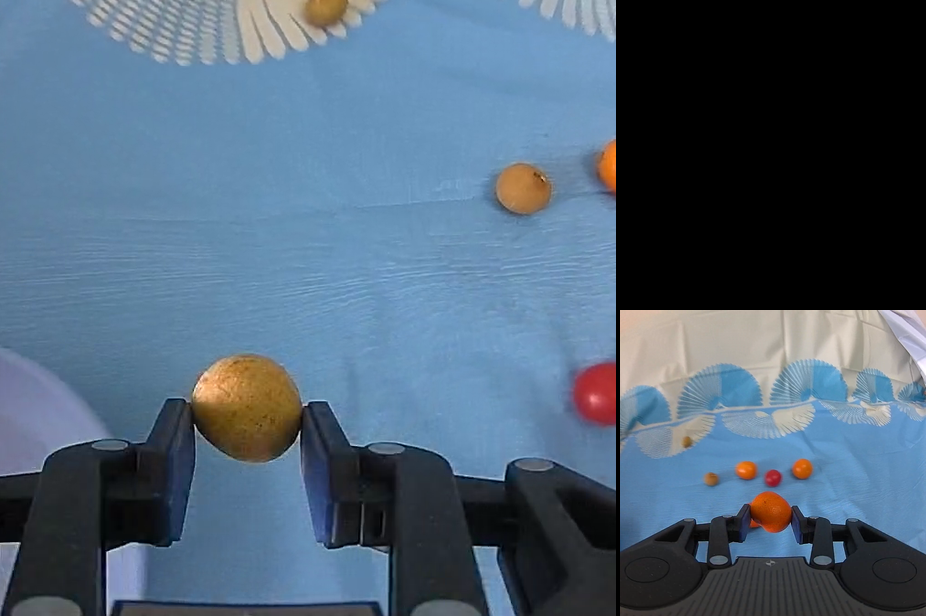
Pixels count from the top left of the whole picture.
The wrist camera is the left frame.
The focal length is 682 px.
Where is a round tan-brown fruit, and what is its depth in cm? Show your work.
Position in the image: (245, 408)
Endpoints: (212, 444), (285, 370)
Size in pixels = √((285 - 212)² + (444 - 370)²) = 104 px
Real size ≈ 2.1 cm
Distance = focal length × real size / size in pixels = 682 × 2.1 / 104 = 13.8 cm
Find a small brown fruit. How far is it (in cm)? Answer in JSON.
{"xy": [524, 189], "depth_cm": 31.4}
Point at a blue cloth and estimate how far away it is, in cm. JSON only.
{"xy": [179, 210], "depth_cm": 33.7}
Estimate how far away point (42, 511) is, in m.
0.08
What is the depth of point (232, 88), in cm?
37.4
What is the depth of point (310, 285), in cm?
31.3
